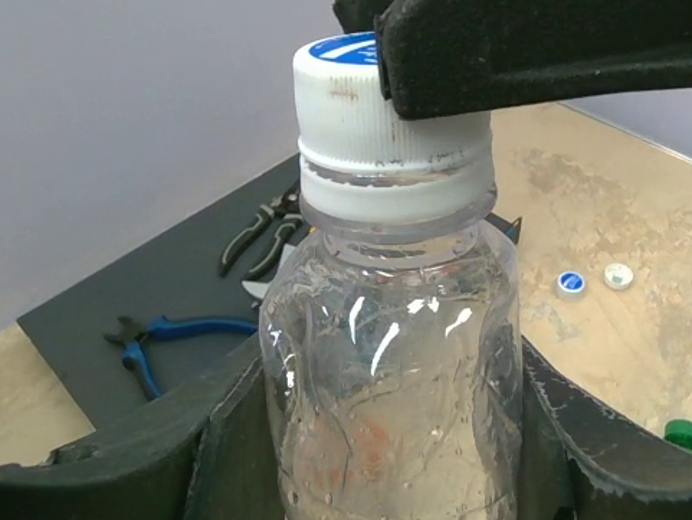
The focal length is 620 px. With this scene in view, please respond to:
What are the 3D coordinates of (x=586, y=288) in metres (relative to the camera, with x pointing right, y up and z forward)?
(0.267, -0.032, 0.664)

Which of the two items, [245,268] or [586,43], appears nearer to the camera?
[586,43]

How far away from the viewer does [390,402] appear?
96 millimetres

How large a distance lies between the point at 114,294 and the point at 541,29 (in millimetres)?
653

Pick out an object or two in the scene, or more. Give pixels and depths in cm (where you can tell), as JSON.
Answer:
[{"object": "clear crinkled bottle", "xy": [387, 370]}, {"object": "dark mat", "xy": [143, 284], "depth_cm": 67.6}]

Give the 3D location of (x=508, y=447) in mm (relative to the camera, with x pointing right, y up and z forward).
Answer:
(28, -32, 104)

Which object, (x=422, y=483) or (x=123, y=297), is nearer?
(x=422, y=483)

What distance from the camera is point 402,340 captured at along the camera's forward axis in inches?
3.74

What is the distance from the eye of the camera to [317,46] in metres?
0.099

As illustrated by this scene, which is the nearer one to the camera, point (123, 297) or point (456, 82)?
point (456, 82)

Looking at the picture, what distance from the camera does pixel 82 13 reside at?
597mm

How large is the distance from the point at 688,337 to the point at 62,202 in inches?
26.17

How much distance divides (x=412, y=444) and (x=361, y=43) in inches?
2.50

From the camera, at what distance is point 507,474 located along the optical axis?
10.6 centimetres

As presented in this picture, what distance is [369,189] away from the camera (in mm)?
88

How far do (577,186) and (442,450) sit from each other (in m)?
0.747

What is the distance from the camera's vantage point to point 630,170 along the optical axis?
30.95 inches

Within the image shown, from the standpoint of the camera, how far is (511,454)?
10.4cm
